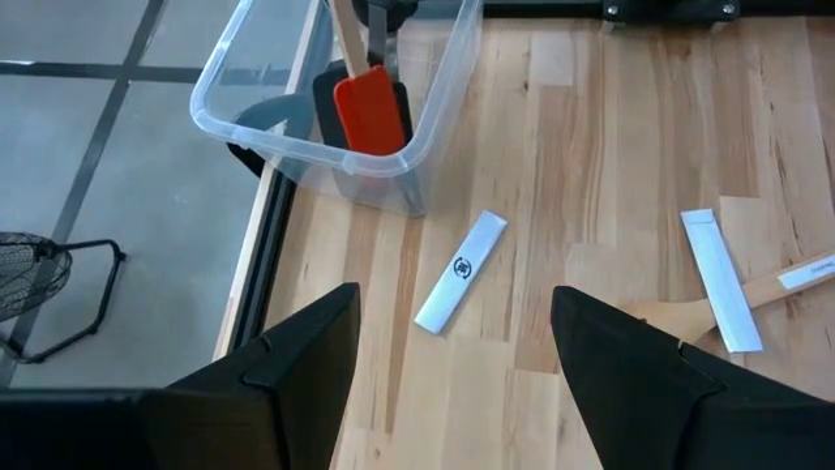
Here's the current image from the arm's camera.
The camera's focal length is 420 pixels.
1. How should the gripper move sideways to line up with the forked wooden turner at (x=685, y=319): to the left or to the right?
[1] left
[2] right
2
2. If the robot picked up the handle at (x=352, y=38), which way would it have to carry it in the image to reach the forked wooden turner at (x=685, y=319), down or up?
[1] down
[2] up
1
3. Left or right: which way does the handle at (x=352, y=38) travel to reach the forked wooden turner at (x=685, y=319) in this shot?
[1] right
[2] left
1
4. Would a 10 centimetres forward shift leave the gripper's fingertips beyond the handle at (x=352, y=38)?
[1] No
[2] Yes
1
